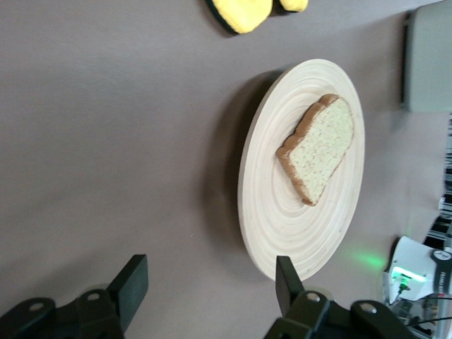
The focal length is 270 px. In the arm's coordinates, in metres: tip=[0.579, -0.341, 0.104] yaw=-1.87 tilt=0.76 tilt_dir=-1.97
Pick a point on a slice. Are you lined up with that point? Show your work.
Slice: pixel (311, 153)
Where the gripper would land if lowered vertically: (132, 229)
Gap right in the image ≈ 0.234 m
Gap up in the image ≈ 0.052 m
Image right, in the arm's axes = (cos(yaw), sin(yaw)) = (cos(-1.87), sin(-1.87)) = (-0.295, -0.956)
Image up, in the arm's axes = (-sin(yaw), cos(yaw)) = (0.956, -0.295)
Move = gap right * image right + gap up * image up = 0.234 * (-0.295, -0.956) + 0.052 * (0.956, -0.295) = (-0.019, -0.239) m
Target = tip + move = (0.579, -0.341) + (-0.019, -0.239) = (0.560, -0.580) m
Length of the move = sqrt((-0.019)^2 + (-0.239)^2) = 0.240 m
Lined up (within 0.02 m)? 0.240 >= 0.02, so no
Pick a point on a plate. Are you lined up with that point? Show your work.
Plate: pixel (278, 225)
Where the gripper would land if lowered vertically: (132, 229)
Gap right in the image ≈ 0.192 m
Gap up in the image ≈ -0.042 m
Image right, in the arm's axes = (cos(yaw), sin(yaw)) = (cos(-1.87), sin(-1.87)) = (-0.295, -0.956)
Image up, in the arm's axes = (-sin(yaw), cos(yaw)) = (0.956, -0.295)
Move = gap right * image right + gap up * image up = 0.192 * (-0.295, -0.956) + (-0.042) * (0.956, -0.295) = (-0.097, -0.171) m
Target = tip + move = (0.579, -0.341) + (-0.097, -0.171) = (0.482, -0.512) m
Length of the move = sqrt((-0.097)^2 + (-0.171)^2) = 0.197 m
Lined up (within 0.02 m)? 0.197 >= 0.02, so no
